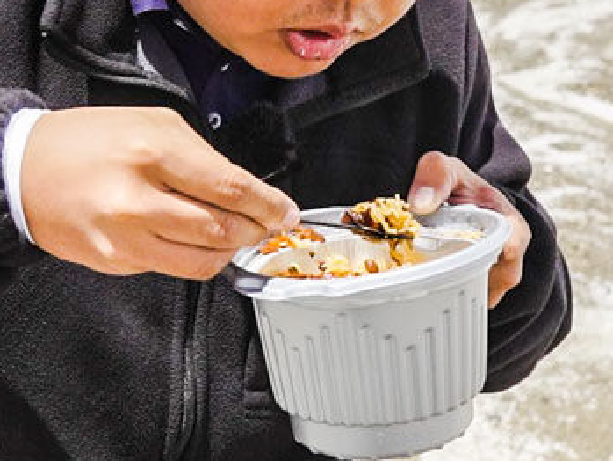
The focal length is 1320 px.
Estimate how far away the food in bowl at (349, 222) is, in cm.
140.5
